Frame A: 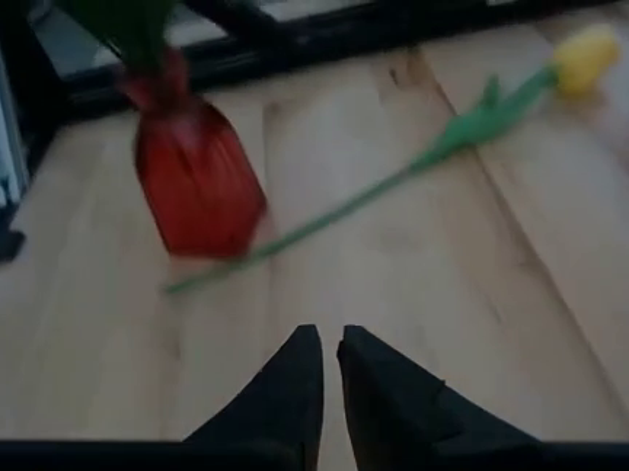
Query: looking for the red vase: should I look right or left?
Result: left
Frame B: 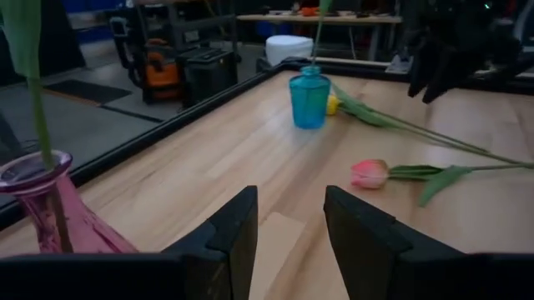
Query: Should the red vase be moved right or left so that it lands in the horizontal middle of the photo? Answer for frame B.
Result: right
